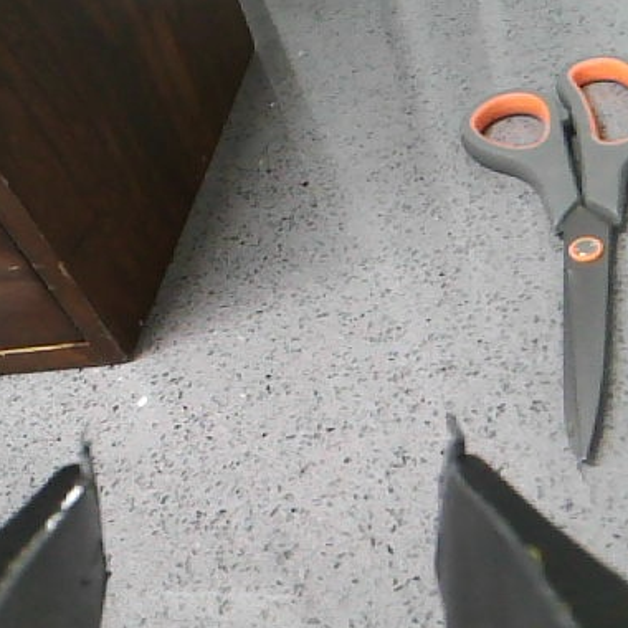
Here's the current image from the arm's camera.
[request] what's the forward distance to the scissors from the fingertips along the gripper's pointing direction
Answer in a sentence.
[reply] Counting only the direction the gripper points, the scissors are ahead of the jaw tips by 7.9 inches.
[request] Gripper-frame vertical error to the scissors? Answer in a sentence.
[reply] The gripper-frame vertical offset from the gripper line to the scissors comes out to 0.3 inches up.
[request] How far do I shift left or right to line up with the scissors? Answer in a sentence.
[reply] The left-right offset of the scissors with respect to the end effector is 4.8 inches to the right.
